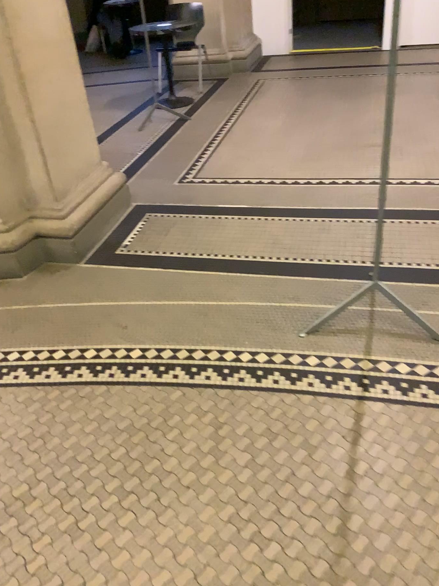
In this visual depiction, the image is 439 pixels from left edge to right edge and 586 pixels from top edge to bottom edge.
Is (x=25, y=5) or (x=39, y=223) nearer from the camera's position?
(x=25, y=5)

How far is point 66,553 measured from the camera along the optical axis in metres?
1.36

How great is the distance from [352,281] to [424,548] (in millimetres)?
1198

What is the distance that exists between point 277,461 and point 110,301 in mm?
1134

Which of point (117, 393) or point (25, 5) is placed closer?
point (117, 393)

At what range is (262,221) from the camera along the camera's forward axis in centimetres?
287

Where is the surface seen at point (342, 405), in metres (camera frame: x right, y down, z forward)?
(0.41, 0.37, 1.70)

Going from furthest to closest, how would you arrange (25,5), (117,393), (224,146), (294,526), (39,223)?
(224,146)
(39,223)
(25,5)
(117,393)
(294,526)

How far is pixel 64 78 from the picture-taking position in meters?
2.52

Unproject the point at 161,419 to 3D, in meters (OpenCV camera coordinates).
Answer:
(-0.19, 0.42, 1.72)

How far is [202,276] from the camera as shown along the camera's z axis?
243 centimetres

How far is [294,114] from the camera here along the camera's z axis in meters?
4.53

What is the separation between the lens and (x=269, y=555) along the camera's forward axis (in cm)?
131

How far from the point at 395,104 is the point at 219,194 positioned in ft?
7.54

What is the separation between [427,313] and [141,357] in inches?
44.5

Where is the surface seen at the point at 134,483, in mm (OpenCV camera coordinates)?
(-249, 556, 1523)

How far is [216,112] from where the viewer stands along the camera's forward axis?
485cm

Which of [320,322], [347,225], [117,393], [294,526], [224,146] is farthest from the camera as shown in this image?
[224,146]

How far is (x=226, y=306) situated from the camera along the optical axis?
7.27ft

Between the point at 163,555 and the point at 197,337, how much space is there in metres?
0.87

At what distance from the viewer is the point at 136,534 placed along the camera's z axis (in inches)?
54.6

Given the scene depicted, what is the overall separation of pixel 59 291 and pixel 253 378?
111 cm

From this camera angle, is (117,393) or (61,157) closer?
(117,393)
